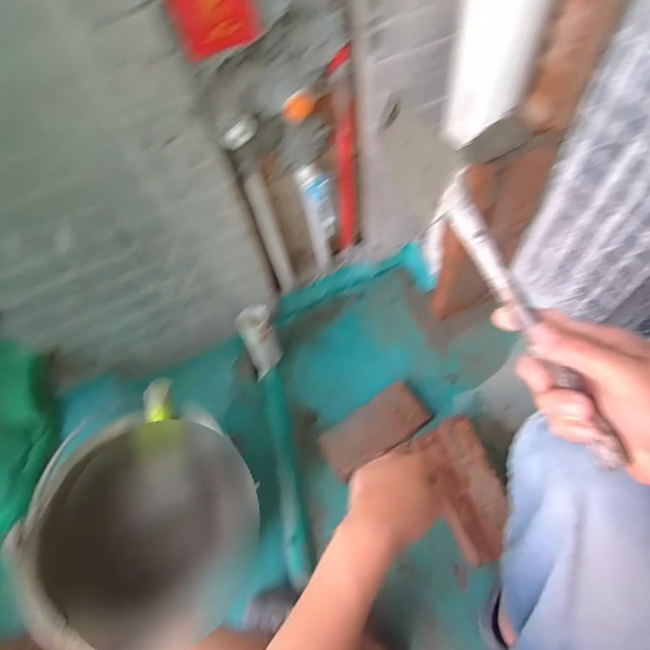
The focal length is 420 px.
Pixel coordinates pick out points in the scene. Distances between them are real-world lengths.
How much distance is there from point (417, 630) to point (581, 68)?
0.881 metres

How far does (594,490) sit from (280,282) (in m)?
0.682

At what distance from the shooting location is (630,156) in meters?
0.544

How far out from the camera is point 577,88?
535 millimetres

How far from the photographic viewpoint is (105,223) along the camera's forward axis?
0.610 metres

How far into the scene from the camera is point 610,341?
0.911 ft

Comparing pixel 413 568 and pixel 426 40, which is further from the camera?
pixel 413 568

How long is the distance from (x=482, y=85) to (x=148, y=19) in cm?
42.0

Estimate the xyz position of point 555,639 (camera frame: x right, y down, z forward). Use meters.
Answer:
(0.215, 0.290, 0.393)

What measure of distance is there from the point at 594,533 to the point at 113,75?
66.9 cm

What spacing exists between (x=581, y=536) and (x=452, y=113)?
55.6 cm

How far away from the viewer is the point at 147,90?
490 millimetres

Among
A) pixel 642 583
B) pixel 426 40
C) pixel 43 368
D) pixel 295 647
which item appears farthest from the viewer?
pixel 43 368

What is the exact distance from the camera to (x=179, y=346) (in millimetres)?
924

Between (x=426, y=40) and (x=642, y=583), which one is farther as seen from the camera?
(x=426, y=40)

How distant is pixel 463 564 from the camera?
2.484 feet

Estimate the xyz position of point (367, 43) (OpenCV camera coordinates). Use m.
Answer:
(0.060, -0.395, 0.570)

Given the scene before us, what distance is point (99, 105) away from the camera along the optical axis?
1.593 ft

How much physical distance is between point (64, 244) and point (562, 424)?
2.112ft

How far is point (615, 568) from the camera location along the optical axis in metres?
0.362

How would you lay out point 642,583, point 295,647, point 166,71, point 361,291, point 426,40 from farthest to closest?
point 361,291 → point 426,40 → point 166,71 → point 642,583 → point 295,647

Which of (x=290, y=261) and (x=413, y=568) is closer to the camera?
(x=413, y=568)

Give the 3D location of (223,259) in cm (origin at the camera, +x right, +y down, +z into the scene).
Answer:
(-18.3, -12.2, 76.6)
